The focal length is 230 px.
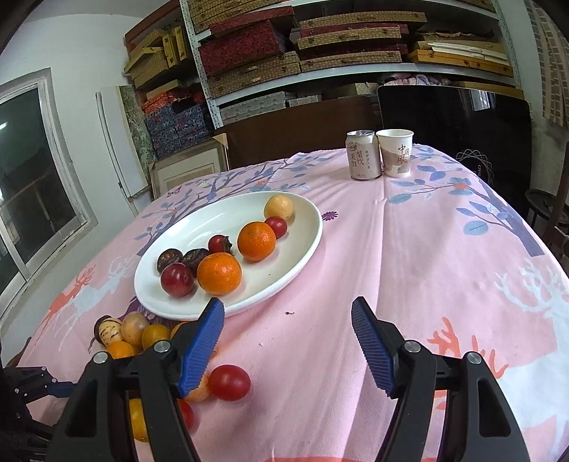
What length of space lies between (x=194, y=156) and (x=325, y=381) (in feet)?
4.652

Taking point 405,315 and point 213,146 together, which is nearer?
point 405,315

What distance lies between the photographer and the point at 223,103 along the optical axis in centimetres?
120.0

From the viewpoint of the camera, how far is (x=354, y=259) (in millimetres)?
238

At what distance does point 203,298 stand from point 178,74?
5.767 feet

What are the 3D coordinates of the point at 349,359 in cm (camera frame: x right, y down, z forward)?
(4.7, 9.3, 14.4)

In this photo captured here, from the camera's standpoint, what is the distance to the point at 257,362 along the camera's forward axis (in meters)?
0.163

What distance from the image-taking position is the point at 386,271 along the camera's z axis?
0.207 metres

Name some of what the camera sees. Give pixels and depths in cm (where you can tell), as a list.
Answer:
- window (22, 182)
- paper cup (396, 153): 36.2 cm
- drink can (362, 156): 39.1 cm

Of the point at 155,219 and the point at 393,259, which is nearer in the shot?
the point at 393,259

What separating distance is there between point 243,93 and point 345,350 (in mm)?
1323

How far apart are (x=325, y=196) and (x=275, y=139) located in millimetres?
923

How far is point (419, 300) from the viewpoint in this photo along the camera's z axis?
16.5 centimetres

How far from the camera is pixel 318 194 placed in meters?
0.406

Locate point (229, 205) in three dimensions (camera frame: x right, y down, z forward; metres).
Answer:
(-0.095, -0.044, 0.388)

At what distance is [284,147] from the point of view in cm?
120.2

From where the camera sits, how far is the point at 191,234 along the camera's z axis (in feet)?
1.180

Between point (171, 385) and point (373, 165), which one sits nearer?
point (171, 385)
